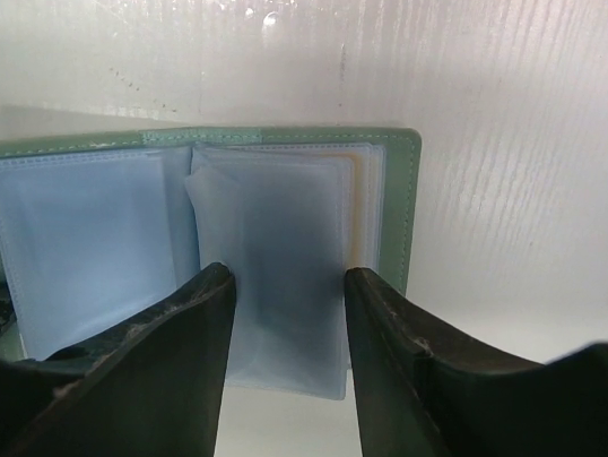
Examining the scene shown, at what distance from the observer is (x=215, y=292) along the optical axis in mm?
117

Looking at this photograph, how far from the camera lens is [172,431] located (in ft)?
0.257

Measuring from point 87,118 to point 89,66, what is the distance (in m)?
0.018

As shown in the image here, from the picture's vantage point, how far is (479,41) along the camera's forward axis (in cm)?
15.6

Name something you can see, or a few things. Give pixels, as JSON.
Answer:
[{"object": "clear sleeve page", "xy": [277, 236]}]

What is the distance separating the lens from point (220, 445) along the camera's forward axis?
0.213m

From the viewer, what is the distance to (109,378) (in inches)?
2.26

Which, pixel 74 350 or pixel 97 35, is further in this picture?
pixel 97 35

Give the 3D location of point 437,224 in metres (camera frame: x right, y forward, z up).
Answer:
(0.054, 0.181, 0.002)

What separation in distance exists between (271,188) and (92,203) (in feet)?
0.192

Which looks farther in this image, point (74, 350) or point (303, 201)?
point (303, 201)

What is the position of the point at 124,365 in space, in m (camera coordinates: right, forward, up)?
(-0.027, 0.066, -0.021)

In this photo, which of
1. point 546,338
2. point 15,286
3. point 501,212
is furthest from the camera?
point 546,338

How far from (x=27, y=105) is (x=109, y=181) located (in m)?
0.043

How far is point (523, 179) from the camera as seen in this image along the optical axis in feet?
0.581

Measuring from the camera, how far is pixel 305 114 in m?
0.160

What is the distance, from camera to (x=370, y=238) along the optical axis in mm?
171

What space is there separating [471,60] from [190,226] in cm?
11.7
